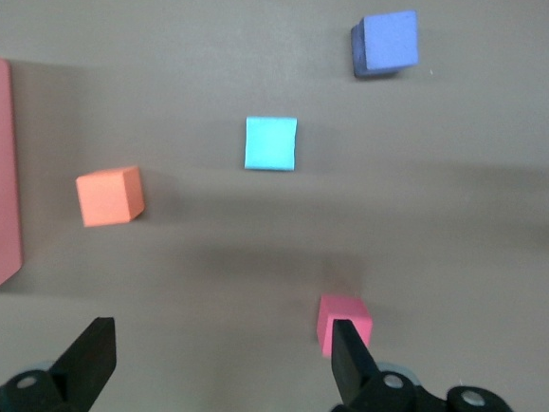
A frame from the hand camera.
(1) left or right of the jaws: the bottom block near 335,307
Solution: right
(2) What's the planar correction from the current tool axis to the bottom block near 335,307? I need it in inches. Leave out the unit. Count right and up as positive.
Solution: (5.1, -5.2)
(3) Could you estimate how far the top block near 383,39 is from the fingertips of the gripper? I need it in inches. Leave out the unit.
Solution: 14.7
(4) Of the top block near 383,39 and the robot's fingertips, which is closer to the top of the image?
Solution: The top block near 383,39.
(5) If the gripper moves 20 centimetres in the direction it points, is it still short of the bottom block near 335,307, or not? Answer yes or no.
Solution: Yes.
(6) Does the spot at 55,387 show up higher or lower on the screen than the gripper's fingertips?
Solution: Lower.
